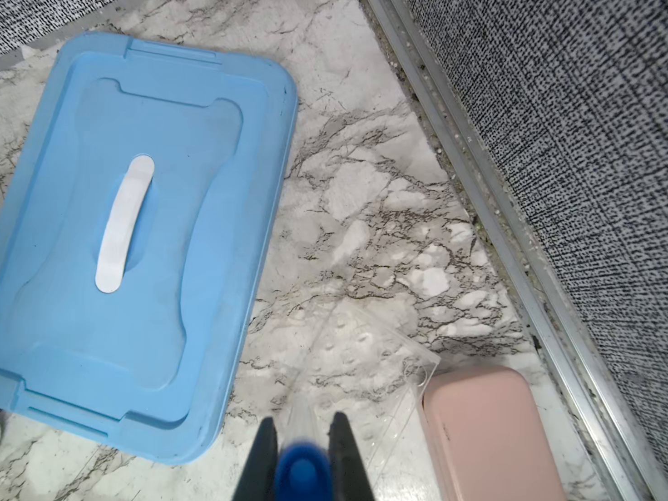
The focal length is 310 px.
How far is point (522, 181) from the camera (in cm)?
28.0
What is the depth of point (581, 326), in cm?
27.4
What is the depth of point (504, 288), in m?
0.24
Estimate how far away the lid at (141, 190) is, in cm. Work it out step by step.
True size ≈ 32.2 cm
Edges: (76, 433), (180, 47)
Size in the image = √((180 - 76)² + (433 - 47)²) = 400 px
Distance from the camera = focal length · true size / size in the image = 310 · 32.2 / 400 = 25.0 cm
